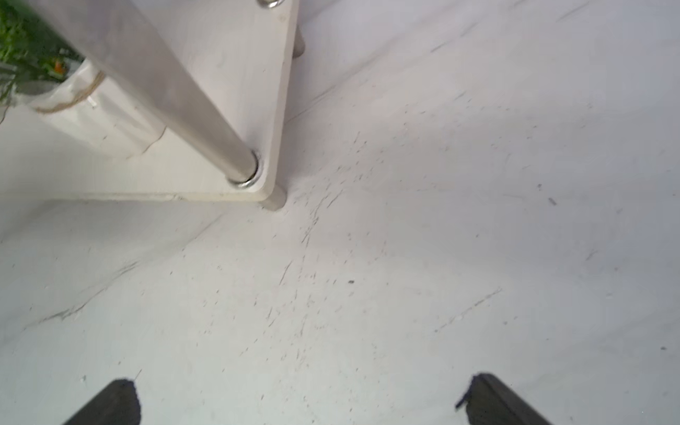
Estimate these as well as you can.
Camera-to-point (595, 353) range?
I'd say 10 inches.
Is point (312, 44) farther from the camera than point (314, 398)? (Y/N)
Y
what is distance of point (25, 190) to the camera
Its depth is about 12 inches.
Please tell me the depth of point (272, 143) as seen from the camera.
It's 10 inches away.
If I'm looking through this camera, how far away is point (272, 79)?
Roughly 11 inches from the viewpoint.
